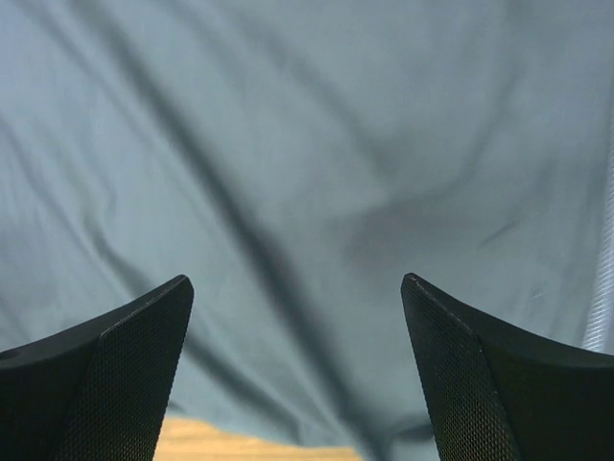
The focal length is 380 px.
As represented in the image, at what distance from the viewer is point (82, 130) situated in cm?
27.7

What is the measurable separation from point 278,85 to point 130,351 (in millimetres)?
171

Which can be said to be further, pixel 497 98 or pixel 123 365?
pixel 497 98

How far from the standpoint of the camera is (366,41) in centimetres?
19.8

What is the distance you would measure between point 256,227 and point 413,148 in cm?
11.1

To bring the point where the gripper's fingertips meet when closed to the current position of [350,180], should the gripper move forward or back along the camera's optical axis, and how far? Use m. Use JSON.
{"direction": "forward", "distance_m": 0.072}

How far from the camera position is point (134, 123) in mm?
260

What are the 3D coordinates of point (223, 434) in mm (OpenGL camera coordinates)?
(-73, -171, -316)

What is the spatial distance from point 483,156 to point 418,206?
0.042 metres

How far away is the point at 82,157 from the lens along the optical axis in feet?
0.934

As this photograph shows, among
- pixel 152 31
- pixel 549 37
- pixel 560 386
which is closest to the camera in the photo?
pixel 560 386

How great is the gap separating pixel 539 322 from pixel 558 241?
47 mm

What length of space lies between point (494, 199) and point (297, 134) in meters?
0.115

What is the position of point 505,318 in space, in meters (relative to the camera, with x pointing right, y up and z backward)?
(0.112, -0.049, -0.213)

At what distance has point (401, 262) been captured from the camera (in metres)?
0.225

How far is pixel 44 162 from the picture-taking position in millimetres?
299

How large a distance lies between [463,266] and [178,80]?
0.209 meters

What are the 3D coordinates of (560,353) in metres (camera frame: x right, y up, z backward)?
(0.048, -0.023, -0.072)

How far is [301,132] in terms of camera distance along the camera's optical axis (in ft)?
0.733

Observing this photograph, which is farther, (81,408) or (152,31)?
(152,31)

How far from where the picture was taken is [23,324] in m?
0.368

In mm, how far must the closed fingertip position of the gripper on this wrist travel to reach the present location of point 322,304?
106

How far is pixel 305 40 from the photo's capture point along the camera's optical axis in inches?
8.20

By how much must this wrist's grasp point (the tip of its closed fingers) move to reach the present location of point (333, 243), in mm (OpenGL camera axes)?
(21, 13, -87)

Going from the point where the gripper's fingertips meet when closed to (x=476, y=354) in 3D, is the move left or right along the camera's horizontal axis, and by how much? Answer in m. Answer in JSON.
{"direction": "right", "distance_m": 0.043}

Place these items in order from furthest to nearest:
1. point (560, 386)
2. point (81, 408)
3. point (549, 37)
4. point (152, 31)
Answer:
point (152, 31) > point (549, 37) > point (81, 408) > point (560, 386)

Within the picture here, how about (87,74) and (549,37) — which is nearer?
(549,37)
